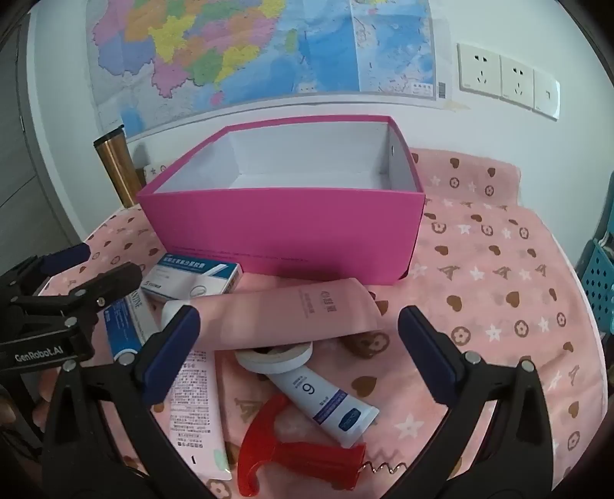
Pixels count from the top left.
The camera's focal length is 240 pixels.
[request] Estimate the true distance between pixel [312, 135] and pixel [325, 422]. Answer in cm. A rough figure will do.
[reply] Roughly 38 centimeters.
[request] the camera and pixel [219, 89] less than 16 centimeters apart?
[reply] No.
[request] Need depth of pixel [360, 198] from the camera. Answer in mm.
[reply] The depth is 160 millimeters.
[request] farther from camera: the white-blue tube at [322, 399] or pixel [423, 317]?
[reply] The white-blue tube at [322, 399] is further away.
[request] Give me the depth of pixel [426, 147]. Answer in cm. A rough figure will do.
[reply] Somewhere near 35 centimeters.
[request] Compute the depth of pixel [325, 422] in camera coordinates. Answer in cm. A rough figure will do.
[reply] 12 centimeters from the camera.
